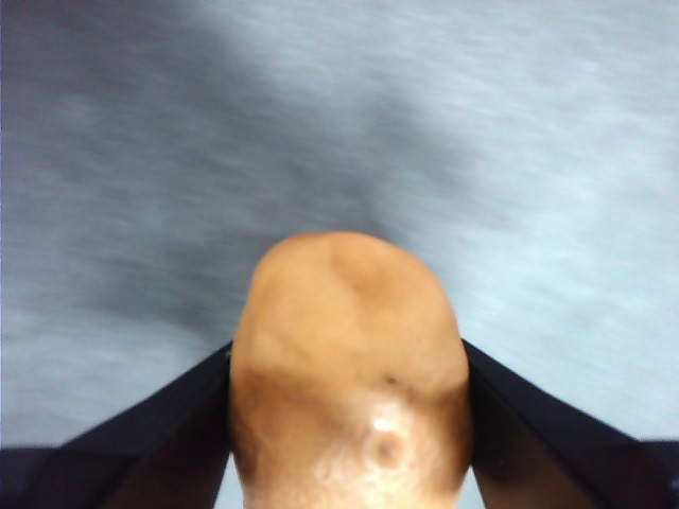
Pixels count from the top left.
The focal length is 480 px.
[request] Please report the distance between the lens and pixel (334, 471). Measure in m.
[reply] 0.084 m
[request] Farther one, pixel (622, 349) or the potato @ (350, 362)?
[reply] pixel (622, 349)
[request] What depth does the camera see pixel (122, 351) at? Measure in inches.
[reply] 5.6 in
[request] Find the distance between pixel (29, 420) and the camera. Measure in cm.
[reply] 14.4 cm
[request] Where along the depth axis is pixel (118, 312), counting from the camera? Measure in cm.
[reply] 14.0 cm
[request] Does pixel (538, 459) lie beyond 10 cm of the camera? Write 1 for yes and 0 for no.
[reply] 0
